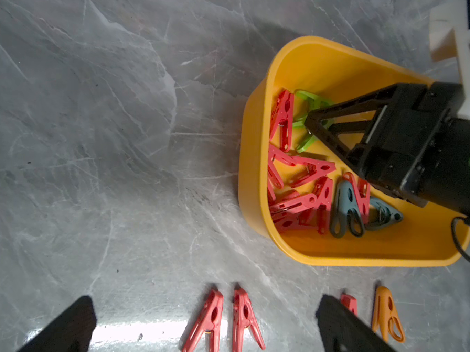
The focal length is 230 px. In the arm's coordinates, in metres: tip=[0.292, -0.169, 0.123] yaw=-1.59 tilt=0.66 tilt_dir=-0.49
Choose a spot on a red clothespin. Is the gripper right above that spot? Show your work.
Red clothespin: at (209, 322)
Going straight down, the gripper lands at: (168, 253)
Gap right in the picture ≈ 0.033 m
Gap up in the picture ≈ -0.053 m
Picture right, in the arm's axes = (cos(yaw), sin(yaw)) = (cos(-1.59), sin(-1.59)) = (-0.019, -1.000)
Picture up, in the arm's axes = (-sin(yaw), cos(yaw)) = (1.000, -0.019)
Move = gap right × picture right + gap up × picture up = 0.033 × (-0.019, -1.000) + (-0.053) × (1.000, -0.019) = (-0.054, -0.032) m
New position = tip + move = (0.292, -0.169) + (-0.054, -0.032) = (0.238, -0.201) m
Distance to move = √((-0.054)² + (-0.032)²) = 0.063 m
Lined up (within 0.02 m)? 0.063 ≥ 0.02, so no
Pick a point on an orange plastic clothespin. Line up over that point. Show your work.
Orange plastic clothespin: at (385, 314)
Going straight down, the gripper lands at: (168, 253)
Gap right in the picture ≈ 0.239 m
Gap up in the picture ≈ -0.075 m
Picture right, in the arm's axes = (cos(yaw), sin(yaw)) = (cos(-1.59), sin(-1.59)) = (-0.019, -1.000)
Picture up, in the arm's axes = (-sin(yaw), cos(yaw)) = (1.000, -0.019)
Move = gap right × picture right + gap up × picture up = 0.239 × (-0.019, -1.000) + (-0.075) × (1.000, -0.019) = (-0.080, -0.238) m
New position = tip + move = (0.292, -0.169) + (-0.080, -0.238) = (0.212, -0.407) m
Distance to move = √((-0.080)² + (-0.238)²) = 0.251 m
Already lined up (within 0.02 m)? 0.251 ≥ 0.02, so no
